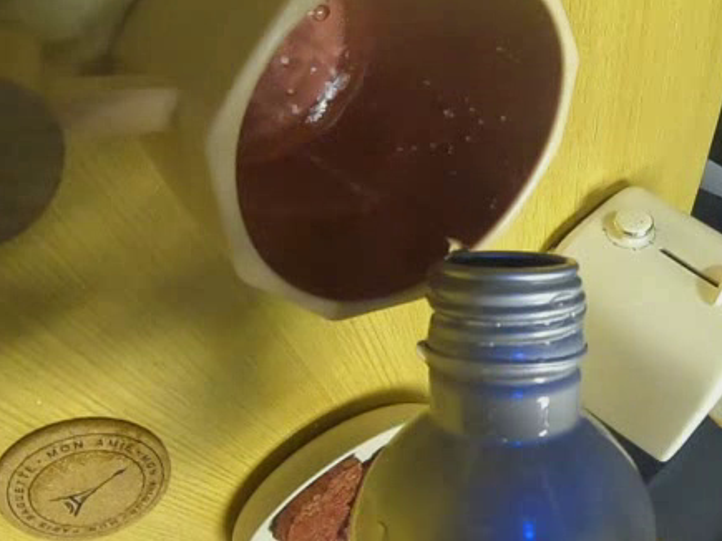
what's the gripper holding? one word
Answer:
Cup
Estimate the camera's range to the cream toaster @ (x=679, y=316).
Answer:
0.298 meters or so.
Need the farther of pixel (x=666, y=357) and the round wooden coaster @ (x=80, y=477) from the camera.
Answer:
Looks like pixel (x=666, y=357).
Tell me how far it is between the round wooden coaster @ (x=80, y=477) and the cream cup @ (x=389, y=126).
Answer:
Just about 0.214 meters.
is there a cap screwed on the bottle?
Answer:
No, the bottle's threaded neck is open.
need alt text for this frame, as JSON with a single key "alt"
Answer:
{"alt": "A tilted cream cup of dark red liquid above the open neck of a bottle, with a round coaster and a cream toaster on a wood-grain table"}
